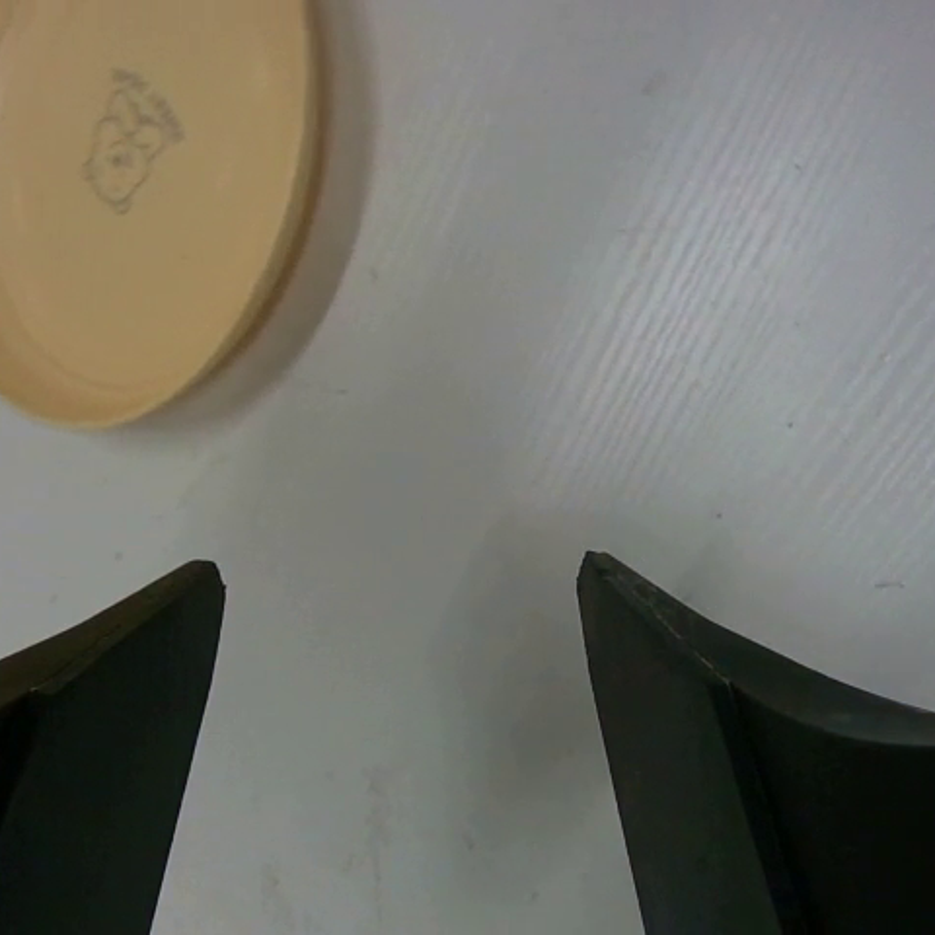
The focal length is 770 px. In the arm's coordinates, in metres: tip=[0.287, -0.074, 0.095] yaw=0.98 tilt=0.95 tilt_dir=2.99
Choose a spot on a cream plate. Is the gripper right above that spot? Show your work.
Cream plate: at (108, 160)
Going straight down, the gripper lands at: (548, 529)
Error right in the image ≈ -0.166 m
Error up in the image ≈ 0.129 m
Image right, in the arm's axes = (cos(yaw), sin(yaw)) = (cos(0.98), sin(0.98)) = (0.557, 0.830)
Image up, in the arm's axes = (-sin(yaw), cos(yaw)) = (-0.830, 0.557)
Move = error right × image right + error up × image up = -0.166 × (0.557, 0.830) + 0.129 × (-0.830, 0.557) = (-0.200, -0.066) m
Goal = tip + move = (0.287, -0.074) + (-0.200, -0.066) = (0.087, -0.140) m
Length of the move = √((-0.200)² + (-0.066)²) = 0.211 m
Lined up (within 0.02 m)? 0.211 ≥ 0.02, so no
